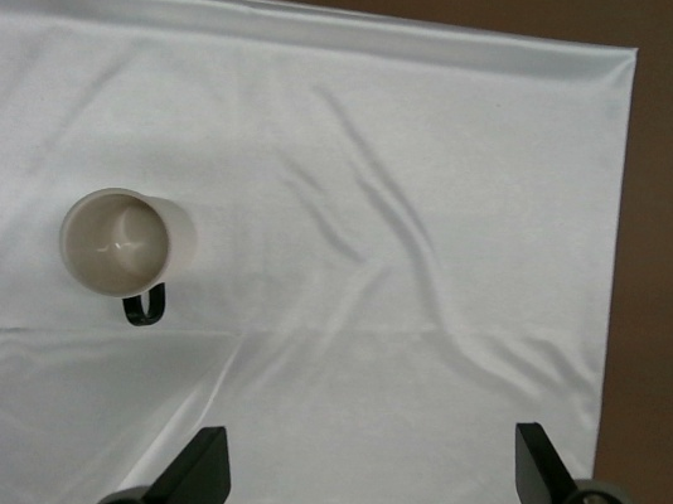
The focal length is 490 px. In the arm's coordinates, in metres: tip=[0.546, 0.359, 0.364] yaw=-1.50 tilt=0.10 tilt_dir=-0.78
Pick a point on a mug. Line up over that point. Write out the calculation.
Mug: at (120, 241)
Spot straight below the gripper: (368, 293)
Error right in the picture ≈ -0.251 m
Error up in the picture ≈ 0.060 m
Picture right, in the arm's axes = (cos(yaw), sin(yaw)) = (cos(-1.50), sin(-1.50)) = (0.071, -0.997)
Picture up, in the arm's axes = (-sin(yaw), cos(yaw)) = (0.997, 0.071)
Move = error right × picture right + error up × picture up = -0.251 × (0.071, -0.997) + 0.060 × (0.997, 0.071) = (0.042, 0.255) m
Target = tip + move = (0.546, 0.359) + (0.042, 0.255) = (0.588, 0.614) m
Distance to move = √(0.042² + 0.255²) = 0.258 m
Lined up to begin with (within 0.02 m)? 0.258 ≥ 0.02, so no
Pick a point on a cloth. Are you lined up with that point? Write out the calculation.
Cloth: at (441, 200)
Spot straight below the gripper: (368, 293)
Error right in the picture ≈ 0.081 m
Error up in the picture ≈ 0.098 m
Picture right, in the arm's axes = (cos(yaw), sin(yaw)) = (cos(-1.50), sin(-1.50)) = (0.071, -0.997)
Picture up, in the arm's axes = (-sin(yaw), cos(yaw)) = (0.997, 0.071)
Move = error right × picture right + error up × picture up = 0.081 × (0.071, -0.997) + 0.098 × (0.997, 0.071) = (0.103, -0.074) m
Target = tip + move = (0.546, 0.359) + (0.103, -0.074) = (0.649, 0.285) m
Distance to move = √(0.103² + (-0.074)²) = 0.127 m
Lined up (within 0.02 m)? 0.127 ≥ 0.02, so no
